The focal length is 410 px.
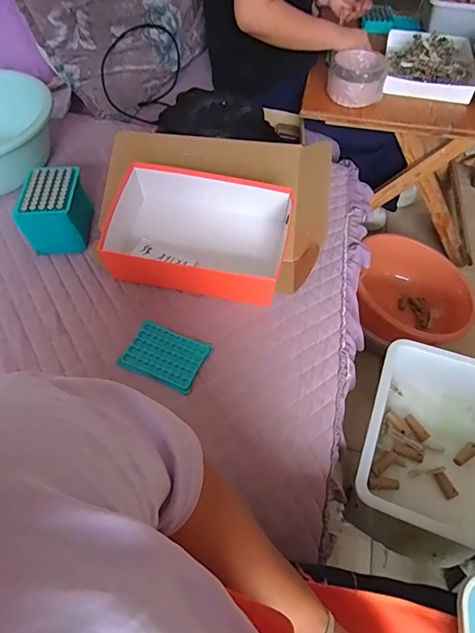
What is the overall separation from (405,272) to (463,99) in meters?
0.437

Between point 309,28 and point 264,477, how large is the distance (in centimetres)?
94.7

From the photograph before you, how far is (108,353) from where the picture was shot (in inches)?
25.49

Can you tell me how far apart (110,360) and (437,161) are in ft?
3.095

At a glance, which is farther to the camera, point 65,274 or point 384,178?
point 384,178

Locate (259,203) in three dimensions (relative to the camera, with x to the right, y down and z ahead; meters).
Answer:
(0.038, -0.198, 0.710)

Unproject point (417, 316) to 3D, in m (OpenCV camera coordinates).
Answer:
(0.523, -0.001, 1.177)

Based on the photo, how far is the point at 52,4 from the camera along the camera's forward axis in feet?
2.740

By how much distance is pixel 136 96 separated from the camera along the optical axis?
1.032 metres

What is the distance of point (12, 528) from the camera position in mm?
133

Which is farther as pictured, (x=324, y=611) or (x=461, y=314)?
(x=461, y=314)

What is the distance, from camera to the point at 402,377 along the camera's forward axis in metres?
0.755

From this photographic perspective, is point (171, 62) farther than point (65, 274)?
Yes

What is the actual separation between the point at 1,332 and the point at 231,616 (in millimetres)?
622

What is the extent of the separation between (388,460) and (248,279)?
1.303 feet

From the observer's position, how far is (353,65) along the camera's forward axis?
0.915m

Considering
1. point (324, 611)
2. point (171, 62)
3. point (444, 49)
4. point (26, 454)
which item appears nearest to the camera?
point (26, 454)

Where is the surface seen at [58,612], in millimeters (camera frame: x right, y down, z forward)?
(-59, 98, 135)

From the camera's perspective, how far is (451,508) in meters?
0.666

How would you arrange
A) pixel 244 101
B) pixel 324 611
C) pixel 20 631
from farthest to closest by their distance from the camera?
pixel 244 101 > pixel 324 611 > pixel 20 631

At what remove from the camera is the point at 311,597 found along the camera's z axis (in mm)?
372

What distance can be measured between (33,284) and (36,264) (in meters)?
0.048

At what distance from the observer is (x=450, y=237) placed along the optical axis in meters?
1.233
